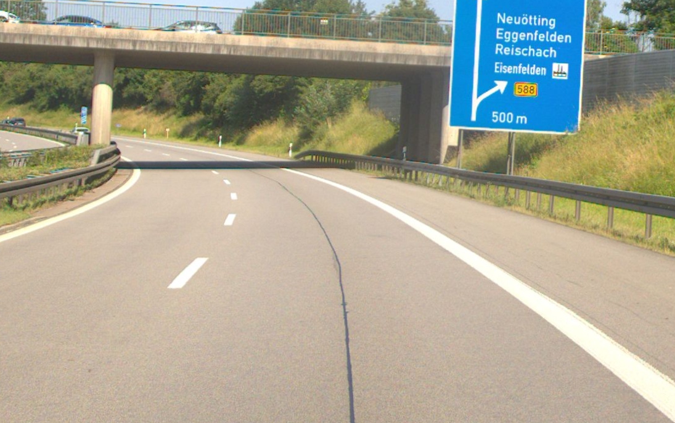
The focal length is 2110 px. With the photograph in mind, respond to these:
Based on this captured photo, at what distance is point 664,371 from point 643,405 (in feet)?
6.05

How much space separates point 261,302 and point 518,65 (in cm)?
5610

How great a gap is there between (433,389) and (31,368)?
3.02 m

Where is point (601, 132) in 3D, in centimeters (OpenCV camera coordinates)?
(910, -269, 7261)

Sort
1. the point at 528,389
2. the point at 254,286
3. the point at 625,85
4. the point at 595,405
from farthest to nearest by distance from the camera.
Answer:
the point at 625,85, the point at 254,286, the point at 528,389, the point at 595,405

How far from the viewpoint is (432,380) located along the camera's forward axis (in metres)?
13.5

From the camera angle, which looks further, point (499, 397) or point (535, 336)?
point (535, 336)

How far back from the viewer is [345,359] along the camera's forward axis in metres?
14.9

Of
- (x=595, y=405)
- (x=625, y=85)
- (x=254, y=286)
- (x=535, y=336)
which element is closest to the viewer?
(x=595, y=405)

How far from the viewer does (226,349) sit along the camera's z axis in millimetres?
15725

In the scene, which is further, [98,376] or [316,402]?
[98,376]

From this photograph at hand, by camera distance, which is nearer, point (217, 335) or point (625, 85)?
point (217, 335)

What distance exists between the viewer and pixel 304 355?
15107 millimetres

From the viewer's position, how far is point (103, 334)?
1693 centimetres

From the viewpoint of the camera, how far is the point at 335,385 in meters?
13.4

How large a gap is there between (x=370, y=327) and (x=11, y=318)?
331 centimetres

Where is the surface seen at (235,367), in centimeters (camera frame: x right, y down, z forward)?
(-70, 105, 1441)

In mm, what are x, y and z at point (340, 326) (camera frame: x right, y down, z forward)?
(28, 951, 17533)

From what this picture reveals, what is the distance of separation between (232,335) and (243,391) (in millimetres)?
3847

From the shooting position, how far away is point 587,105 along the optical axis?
75.6 metres

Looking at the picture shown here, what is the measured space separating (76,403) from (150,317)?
597 cm

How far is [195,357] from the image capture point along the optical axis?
15064 mm

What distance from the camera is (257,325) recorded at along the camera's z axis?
17.8 m
